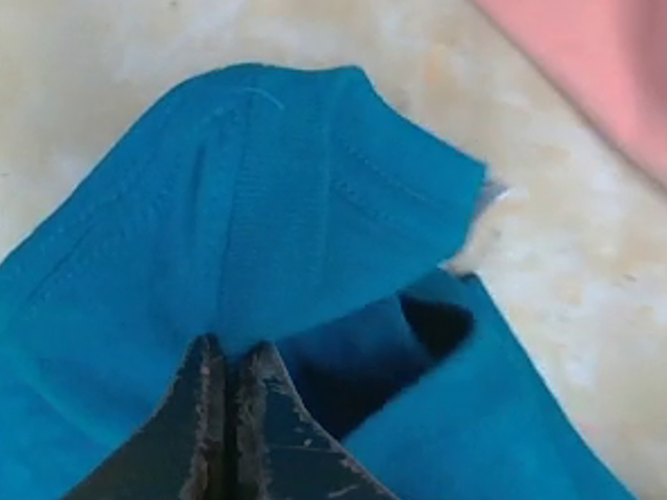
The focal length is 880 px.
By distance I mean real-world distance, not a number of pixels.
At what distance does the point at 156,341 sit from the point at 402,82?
165 millimetres

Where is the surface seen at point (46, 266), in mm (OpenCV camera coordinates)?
(-59, 3, 175)

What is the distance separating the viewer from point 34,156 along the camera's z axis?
0.280 meters

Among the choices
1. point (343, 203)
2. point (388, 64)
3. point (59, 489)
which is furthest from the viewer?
point (388, 64)

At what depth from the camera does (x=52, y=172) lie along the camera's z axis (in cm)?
28.1

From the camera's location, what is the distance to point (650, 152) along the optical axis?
315 millimetres

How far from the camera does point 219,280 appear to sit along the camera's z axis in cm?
16.5

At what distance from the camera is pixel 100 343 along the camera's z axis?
175 mm

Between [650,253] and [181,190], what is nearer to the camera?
[181,190]

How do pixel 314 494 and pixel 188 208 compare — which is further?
pixel 188 208

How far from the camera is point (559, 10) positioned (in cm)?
30.6

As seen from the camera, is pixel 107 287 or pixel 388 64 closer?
pixel 107 287

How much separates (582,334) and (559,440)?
0.040 metres

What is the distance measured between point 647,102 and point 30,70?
0.207 meters

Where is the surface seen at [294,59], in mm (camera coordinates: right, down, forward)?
(-14, -65, 299)

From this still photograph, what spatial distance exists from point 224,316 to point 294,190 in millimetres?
27

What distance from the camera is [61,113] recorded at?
0.925 feet

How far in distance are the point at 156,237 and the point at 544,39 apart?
18.8 centimetres

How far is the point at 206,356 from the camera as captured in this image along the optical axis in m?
0.135

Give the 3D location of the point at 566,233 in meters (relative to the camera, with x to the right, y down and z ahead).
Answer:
(0.081, -0.006, 0.322)

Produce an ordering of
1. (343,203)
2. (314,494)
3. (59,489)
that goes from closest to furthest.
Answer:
(314,494) < (343,203) < (59,489)

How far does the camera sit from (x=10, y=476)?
27.4 centimetres
